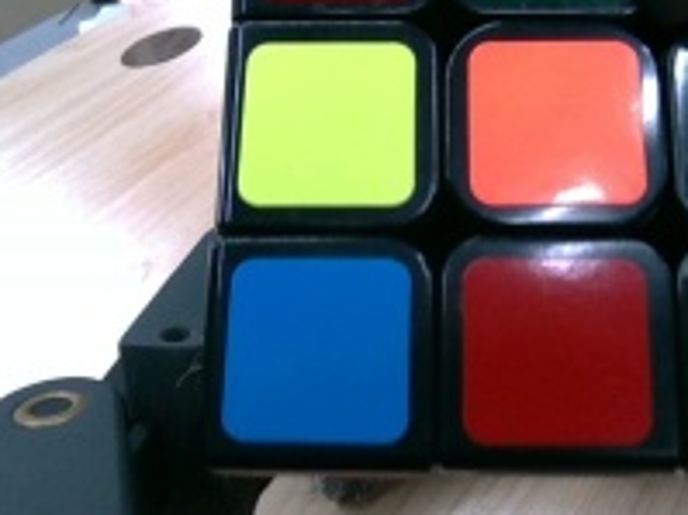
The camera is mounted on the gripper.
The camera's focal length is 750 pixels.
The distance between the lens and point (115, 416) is 7.3 centimeters.
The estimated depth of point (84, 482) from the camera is 6.5 centimeters.
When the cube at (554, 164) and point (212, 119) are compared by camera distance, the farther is point (212, 119).
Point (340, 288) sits 7.2 centimeters from the camera.
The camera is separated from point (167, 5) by 51.0 centimeters.
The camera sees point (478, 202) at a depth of 7.1 centimeters.
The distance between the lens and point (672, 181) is 6.9 centimeters.
